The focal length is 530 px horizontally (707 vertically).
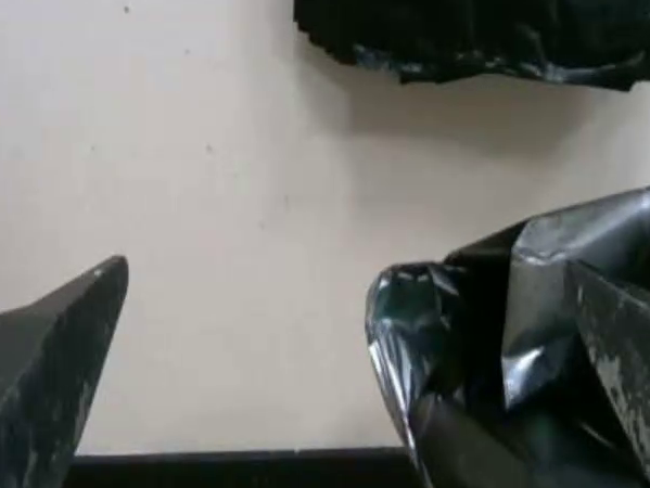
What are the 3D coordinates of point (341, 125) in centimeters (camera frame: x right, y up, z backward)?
(1.5, 8.7, -52.6)

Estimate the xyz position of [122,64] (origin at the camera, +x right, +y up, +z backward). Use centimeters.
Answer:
(-18.6, 12.3, -48.3)

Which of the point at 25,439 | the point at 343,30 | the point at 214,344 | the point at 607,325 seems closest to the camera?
the point at 25,439

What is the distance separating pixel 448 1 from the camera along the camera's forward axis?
441 mm

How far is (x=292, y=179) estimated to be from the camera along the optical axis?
53.6 cm

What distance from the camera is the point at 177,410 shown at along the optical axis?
0.604m

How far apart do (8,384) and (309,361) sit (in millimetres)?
533

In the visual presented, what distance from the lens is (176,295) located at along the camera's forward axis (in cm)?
56.0

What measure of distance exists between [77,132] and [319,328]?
0.290 meters

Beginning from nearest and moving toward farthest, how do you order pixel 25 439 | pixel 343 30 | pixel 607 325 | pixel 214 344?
pixel 25 439 < pixel 607 325 < pixel 343 30 < pixel 214 344

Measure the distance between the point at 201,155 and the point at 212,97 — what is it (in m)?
0.045

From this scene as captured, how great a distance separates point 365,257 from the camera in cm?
57.4

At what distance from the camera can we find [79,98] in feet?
1.599

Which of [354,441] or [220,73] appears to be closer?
[220,73]

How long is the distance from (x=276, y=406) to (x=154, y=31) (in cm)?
33.4

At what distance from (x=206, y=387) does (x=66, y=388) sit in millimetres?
521

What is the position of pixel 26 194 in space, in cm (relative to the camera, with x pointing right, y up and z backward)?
(-29.3, 3.6, -50.8)

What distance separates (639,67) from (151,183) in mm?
447

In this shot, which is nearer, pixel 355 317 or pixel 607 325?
pixel 607 325

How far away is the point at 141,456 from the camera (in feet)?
2.021

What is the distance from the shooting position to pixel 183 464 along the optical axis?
62.0 cm

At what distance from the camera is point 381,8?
0.448 m
